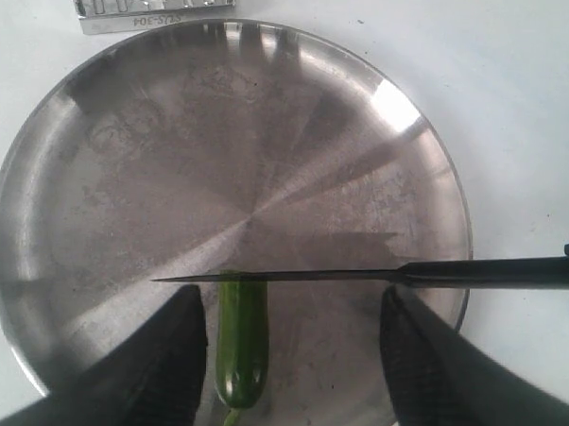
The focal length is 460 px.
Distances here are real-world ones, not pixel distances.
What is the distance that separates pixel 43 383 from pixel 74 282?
51 millimetres

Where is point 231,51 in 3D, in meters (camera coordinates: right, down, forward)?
(-0.036, -0.109, 0.310)

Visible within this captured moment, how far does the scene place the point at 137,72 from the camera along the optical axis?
29.1cm

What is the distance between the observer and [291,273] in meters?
0.26

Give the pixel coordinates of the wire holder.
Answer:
(151, 7)

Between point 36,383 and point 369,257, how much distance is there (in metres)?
0.18

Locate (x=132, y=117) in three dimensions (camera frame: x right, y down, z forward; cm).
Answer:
(-9.3, -5.8, 28.4)

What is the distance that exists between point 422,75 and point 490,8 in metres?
0.11

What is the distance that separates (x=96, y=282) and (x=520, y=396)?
0.725 feet

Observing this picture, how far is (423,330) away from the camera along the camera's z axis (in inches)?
3.62

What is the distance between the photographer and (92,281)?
0.25 meters

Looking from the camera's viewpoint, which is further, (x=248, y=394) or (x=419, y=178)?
(x=419, y=178)

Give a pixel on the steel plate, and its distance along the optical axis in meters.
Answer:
(222, 130), 0.293 meters

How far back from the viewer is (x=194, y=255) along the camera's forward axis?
0.855 feet

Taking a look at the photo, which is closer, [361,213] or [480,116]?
[361,213]

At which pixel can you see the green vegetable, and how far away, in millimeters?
(242,349), 227 millimeters

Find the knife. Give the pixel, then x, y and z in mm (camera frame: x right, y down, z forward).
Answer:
(364,274), at (47, 36, 273)

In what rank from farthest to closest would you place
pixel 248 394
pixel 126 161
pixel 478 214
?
pixel 478 214, pixel 126 161, pixel 248 394

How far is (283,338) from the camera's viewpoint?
9.96 inches

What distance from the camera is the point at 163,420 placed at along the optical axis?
86 millimetres

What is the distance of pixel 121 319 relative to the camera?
9.55 inches
